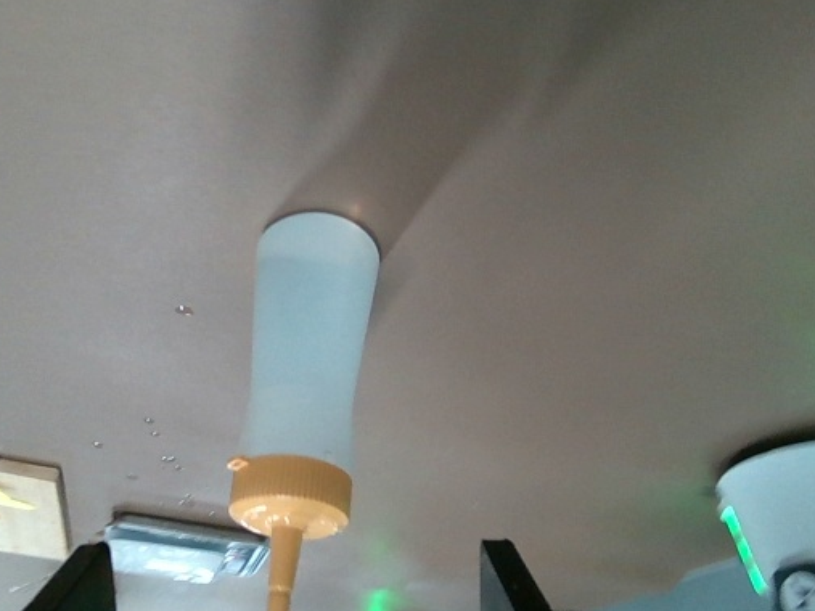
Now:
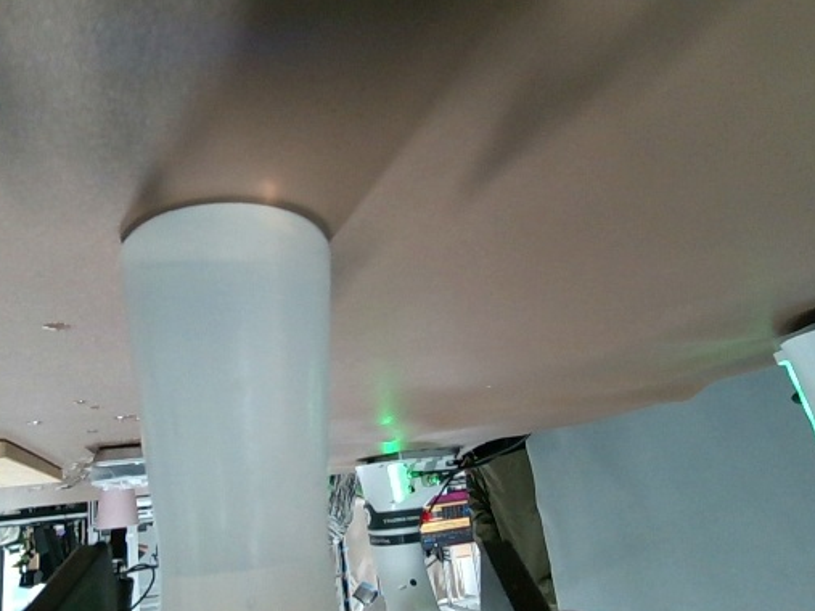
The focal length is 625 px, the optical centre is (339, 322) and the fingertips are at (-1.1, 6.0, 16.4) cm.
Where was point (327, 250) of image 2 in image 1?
[377, 268]
